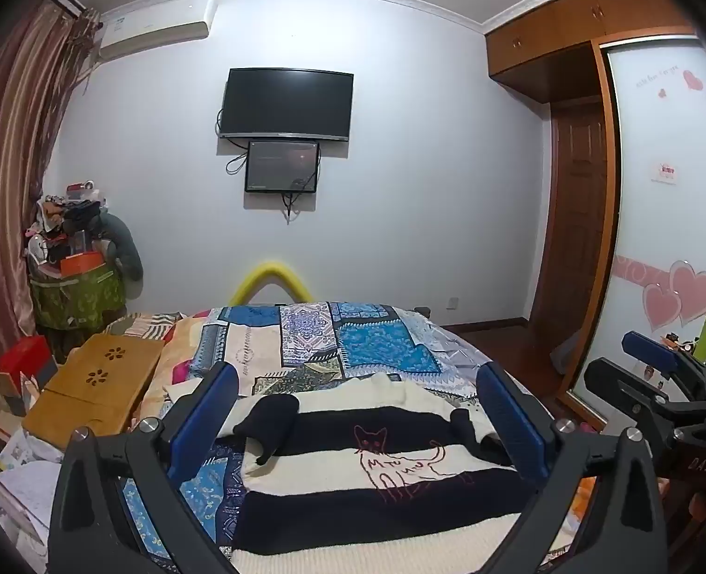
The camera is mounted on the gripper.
which is nearer, the point at column 281, row 486 or the point at column 540, row 80
A) the point at column 540, row 80 B) the point at column 281, row 486
B
From the camera, how far is the point at column 375, row 403?
A) 1.44m B) 0.48m C) 0.83m
B
Estimate the camera's range to the point at column 365, row 270.
A) 1.79m B) 2.97m C) 4.92m D) 1.08m
A
